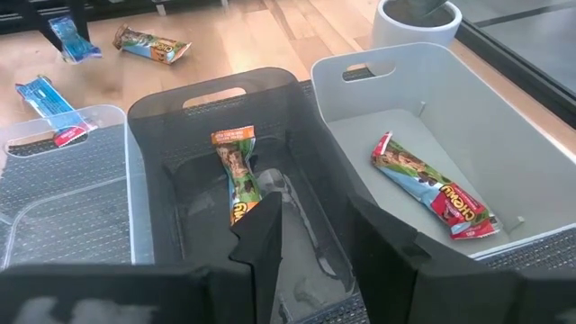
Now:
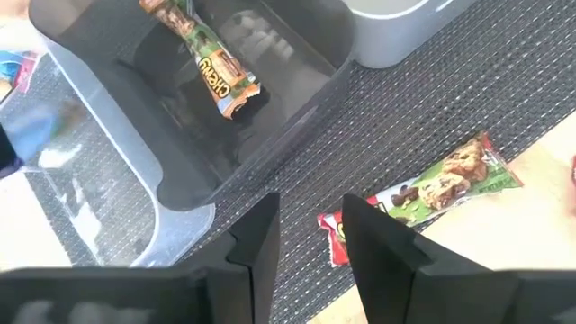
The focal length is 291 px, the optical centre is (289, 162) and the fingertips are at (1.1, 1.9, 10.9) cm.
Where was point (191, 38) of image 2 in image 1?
[239, 181]
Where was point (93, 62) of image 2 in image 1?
[146, 155]
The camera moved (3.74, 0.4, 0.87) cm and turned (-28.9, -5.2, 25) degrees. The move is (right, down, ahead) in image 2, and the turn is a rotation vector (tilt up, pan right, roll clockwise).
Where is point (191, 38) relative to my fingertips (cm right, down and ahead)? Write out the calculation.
In image 1: (239, 181)
Lens distortion: small
With the camera's turn undone = (239, 181) rotated by (28.9, 5.2, -25) degrees = (243, 47)
Shift in x = 243 - 191 = 52 px
Pixels from centre = 243 - 289 = -46 px
Depth = (focal length * move right - pixels from centre * move ahead) / shift = (291 * 3.74 - (-46) * 0.87) / 52 = (1088.34 - (-40.02)) / 52 = 1128.36 / 52 = 21.7 cm
Right of the camera = (x - centre x) * depth / focal length = (191 - 289) * 21.7 / 291 = -7.3 cm
Down from the camera = (y - centre y) * depth / focal length = (38 - 162) * 21.7 / 291 = -9.2 cm
Offset = (right, down, depth) - fingertips = (-7.3, -9.2, 21.7) - (1.1, 1.9, 10.9) = (-8.4, -11.1, 10.8) cm
Between the fingers? no
